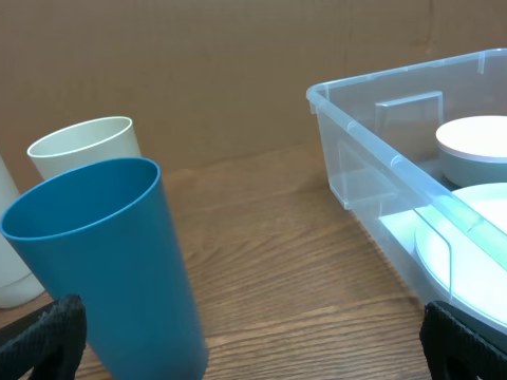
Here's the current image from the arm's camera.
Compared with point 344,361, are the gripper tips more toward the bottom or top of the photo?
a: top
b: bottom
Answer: a: top
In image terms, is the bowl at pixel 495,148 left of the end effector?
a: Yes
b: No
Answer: b: No
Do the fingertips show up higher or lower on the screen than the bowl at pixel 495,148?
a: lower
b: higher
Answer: a: lower
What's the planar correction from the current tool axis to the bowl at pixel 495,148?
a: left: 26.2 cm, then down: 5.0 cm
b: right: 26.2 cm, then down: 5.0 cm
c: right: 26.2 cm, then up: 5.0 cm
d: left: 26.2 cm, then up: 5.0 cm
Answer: b: right: 26.2 cm, then down: 5.0 cm
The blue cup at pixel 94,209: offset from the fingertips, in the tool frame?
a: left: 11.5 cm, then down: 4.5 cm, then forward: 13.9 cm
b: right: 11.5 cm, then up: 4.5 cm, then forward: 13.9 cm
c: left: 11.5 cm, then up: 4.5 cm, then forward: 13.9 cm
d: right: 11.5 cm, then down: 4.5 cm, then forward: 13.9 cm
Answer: a: left: 11.5 cm, then down: 4.5 cm, then forward: 13.9 cm
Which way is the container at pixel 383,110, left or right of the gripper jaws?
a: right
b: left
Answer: a: right
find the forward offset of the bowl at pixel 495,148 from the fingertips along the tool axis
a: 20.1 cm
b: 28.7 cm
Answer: b: 28.7 cm
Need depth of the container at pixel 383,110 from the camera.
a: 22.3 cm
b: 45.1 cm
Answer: b: 45.1 cm
